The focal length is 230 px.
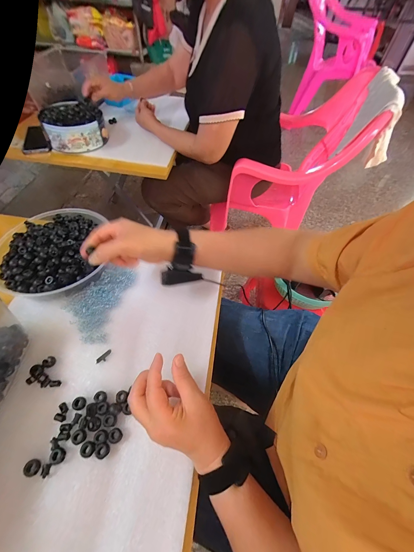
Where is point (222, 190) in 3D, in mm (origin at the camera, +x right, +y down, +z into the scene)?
(56, -305, 826)

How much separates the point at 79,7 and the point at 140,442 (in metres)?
2.62

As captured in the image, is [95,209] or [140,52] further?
[140,52]

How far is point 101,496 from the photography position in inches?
11.07

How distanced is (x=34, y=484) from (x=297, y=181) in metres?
0.86

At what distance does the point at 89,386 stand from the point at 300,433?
0.30m

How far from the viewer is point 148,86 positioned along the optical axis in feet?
3.01

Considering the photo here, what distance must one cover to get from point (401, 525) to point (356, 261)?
22.9 cm

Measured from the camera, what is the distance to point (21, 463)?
295mm

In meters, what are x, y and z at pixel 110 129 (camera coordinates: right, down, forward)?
(-0.348, -0.531, 0.842)

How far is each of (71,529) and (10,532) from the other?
0.219 ft

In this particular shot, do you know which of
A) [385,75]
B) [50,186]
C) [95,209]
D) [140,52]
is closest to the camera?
[385,75]

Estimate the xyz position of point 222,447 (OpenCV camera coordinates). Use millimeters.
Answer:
(19, 208, 283)

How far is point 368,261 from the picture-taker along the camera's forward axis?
10.34 inches

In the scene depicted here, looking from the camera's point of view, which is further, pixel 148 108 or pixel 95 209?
pixel 95 209

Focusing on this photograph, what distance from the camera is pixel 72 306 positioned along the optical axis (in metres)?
0.42

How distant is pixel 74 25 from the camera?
1.73m

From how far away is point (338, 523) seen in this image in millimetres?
181

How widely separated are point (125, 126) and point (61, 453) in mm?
927

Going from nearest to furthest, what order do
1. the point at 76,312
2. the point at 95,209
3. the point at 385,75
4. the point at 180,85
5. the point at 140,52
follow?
1. the point at 76,312
2. the point at 385,75
3. the point at 180,85
4. the point at 95,209
5. the point at 140,52

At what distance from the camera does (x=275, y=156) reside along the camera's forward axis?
2.631 feet

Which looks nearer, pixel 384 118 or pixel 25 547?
pixel 25 547

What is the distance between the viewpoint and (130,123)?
2.655ft
